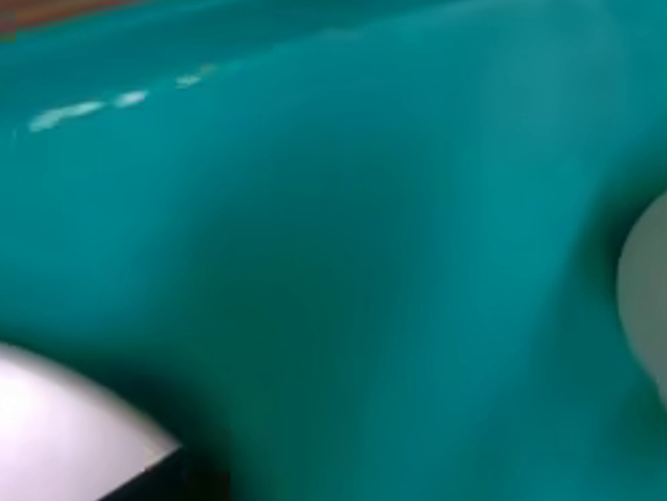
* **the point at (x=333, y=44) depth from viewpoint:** 22.3 cm
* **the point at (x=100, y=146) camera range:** 23.1 cm
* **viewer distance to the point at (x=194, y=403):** 23.6 cm
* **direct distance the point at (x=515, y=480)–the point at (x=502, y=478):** 0.4 cm
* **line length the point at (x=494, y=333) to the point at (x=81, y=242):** 10.5 cm
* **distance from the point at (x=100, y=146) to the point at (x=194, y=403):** 6.8 cm
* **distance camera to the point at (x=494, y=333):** 22.8 cm
